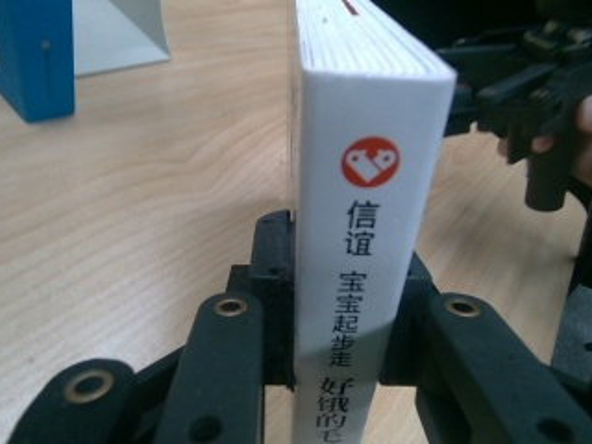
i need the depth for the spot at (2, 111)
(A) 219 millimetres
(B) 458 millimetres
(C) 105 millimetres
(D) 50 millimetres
(A)

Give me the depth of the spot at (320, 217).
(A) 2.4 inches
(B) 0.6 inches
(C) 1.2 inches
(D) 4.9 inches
(A)

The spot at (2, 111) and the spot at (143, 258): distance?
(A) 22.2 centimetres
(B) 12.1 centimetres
(B)

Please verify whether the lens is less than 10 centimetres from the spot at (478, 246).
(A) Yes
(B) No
(B)

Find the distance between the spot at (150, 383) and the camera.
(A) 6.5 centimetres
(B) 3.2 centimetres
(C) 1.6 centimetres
(A)

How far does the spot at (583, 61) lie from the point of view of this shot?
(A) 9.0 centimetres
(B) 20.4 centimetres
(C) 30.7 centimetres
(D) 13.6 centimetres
(B)

